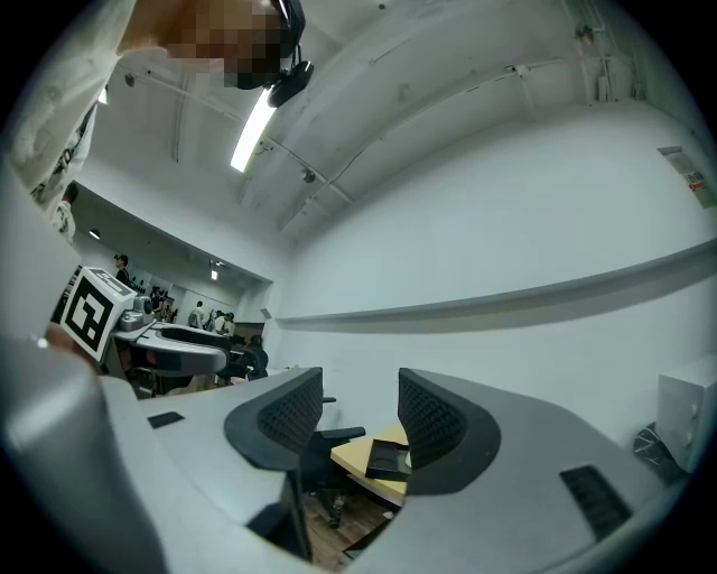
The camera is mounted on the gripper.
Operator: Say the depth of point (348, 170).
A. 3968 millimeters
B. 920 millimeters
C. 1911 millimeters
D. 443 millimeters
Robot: C
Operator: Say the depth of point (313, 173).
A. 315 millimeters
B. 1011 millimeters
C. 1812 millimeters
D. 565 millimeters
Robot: C
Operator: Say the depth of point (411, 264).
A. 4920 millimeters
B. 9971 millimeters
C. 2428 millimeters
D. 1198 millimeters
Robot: D
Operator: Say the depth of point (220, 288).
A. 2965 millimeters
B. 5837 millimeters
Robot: B
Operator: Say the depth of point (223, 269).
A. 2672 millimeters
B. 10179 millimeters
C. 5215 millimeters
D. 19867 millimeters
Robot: C
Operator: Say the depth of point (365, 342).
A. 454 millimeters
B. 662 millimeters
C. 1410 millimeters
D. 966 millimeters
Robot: C
